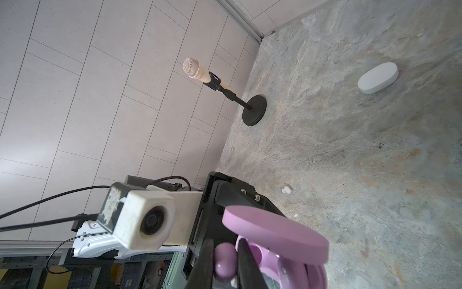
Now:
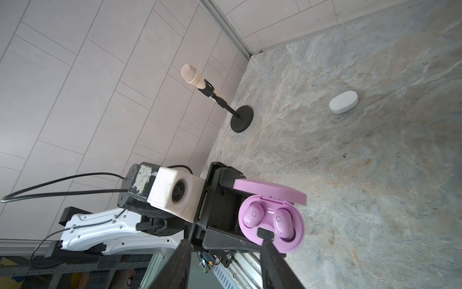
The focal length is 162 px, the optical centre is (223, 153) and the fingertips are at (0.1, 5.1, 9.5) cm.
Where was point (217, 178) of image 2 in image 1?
[213, 194]
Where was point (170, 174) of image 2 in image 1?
[137, 203]
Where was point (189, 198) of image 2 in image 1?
[171, 227]
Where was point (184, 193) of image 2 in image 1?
[164, 221]
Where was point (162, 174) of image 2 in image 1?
[130, 202]
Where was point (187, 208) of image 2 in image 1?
[170, 238]
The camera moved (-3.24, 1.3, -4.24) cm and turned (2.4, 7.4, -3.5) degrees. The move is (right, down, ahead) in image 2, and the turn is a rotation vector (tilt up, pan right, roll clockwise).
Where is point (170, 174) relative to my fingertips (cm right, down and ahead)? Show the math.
Same point in image 1: (137, 203)
Lens distortion: small
Corrected for the turn = (137, 203) rotated by (-2.4, -7.4, 3.5) degrees = (103, 209)
Disparity in x = 103 - 170 = -67 px
Pixels from centre = 103 - 223 = -120 px
Depth = (focal length * move right - pixels from centre * move ahead) / disparity = (162 * (-3.24) - (-120) * (-4.24)) / (-67) = (-524.88 - 508.8) / (-67) = -1033.68 / (-67) = 15.4 cm
Right of the camera = (x - centre x) * depth / focal length = (170 - 223) * 15.4 / 162 = -5.0 cm
Down from the camera = (y - centre y) * depth / focal length = (174 - 153) * 15.4 / 162 = 2.0 cm
Offset = (right, down, depth) - fingertips = (-5.0, 2.0, 15.4) - (0.1, 5.1, 9.5) = (-5.1, -3.1, 5.9) cm
Would the fingertips close on that exact spot? no
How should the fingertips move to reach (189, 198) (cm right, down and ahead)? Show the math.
Same point in image 1: (171, 227)
Lens distortion: small
Corrected for the turn = (171, 227) rotated by (-2.4, -7.4, 3.5) degrees = (140, 235)
Disparity in x = 140 - 189 = -49 px
Pixels from centre = 140 - 223 = -83 px
Depth = (focal length * move right - pixels from centre * move ahead) / disparity = (162 * (-3.24) - (-83) * (-4.24)) / (-49) = (-524.88 - 351.92) / (-49) = -876.8 / (-49) = 17.9 cm
Right of the camera: about -3.8 cm
Down from the camera: about 4.7 cm
Offset = (right, down, depth) - fingertips = (-3.8, 4.7, 17.9) - (0.1, 5.1, 9.5) = (-3.9, -0.4, 8.4) cm
Would the fingertips close on that exact spot? no
